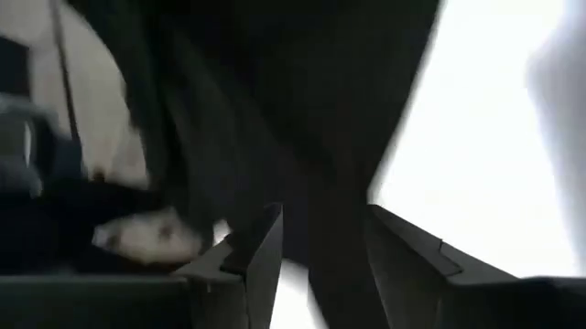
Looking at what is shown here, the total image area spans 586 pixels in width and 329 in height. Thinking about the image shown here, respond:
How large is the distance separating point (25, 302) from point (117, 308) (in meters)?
0.011

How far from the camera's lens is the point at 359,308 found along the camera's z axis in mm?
281

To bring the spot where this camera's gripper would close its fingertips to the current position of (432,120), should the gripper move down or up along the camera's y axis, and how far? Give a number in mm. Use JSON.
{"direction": "up", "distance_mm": 60}

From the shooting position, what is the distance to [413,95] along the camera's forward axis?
0.278 meters

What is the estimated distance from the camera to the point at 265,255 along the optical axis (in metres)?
0.072

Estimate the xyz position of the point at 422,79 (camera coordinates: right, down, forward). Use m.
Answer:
(0.118, -0.080, 0.275)

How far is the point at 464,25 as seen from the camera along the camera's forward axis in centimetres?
26.3

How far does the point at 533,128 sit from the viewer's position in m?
0.238

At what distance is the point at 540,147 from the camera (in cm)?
23.5

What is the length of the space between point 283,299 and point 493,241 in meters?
0.206

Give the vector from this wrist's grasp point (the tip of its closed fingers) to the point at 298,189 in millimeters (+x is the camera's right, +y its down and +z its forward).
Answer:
(-7, 5, 193)

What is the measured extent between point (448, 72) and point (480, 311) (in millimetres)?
266

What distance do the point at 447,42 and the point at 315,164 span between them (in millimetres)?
165

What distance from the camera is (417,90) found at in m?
0.277

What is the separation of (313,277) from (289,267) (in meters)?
0.027

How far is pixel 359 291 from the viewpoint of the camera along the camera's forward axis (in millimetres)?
282

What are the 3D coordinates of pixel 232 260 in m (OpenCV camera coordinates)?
(-0.014, 0.021, 0.064)

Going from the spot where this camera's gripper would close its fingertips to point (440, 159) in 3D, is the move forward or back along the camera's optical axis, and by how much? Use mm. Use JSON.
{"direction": "forward", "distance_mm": 155}

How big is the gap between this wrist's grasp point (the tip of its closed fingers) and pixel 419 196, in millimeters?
191

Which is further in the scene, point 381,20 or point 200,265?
point 381,20

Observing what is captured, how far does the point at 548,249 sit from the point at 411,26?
0.221m

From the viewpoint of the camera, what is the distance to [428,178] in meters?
0.268

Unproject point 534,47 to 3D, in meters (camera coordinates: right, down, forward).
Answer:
(0.196, -0.097, 0.241)

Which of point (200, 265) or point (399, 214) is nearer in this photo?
point (200, 265)

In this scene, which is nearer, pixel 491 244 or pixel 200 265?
pixel 200 265
